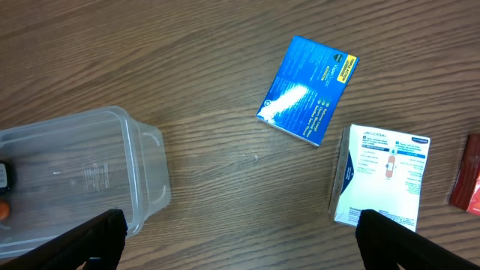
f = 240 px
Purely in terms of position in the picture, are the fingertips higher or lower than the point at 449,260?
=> Higher.
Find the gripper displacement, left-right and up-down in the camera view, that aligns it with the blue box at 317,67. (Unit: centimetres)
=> right by 9.2; up by 2.3
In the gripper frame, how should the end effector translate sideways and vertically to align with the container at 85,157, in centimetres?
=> left by 22.6; down by 10.8
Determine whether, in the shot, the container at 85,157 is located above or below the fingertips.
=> Above.
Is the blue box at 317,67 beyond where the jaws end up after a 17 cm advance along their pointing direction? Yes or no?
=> Yes.
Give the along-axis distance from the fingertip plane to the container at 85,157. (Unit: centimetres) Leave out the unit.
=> 23.7
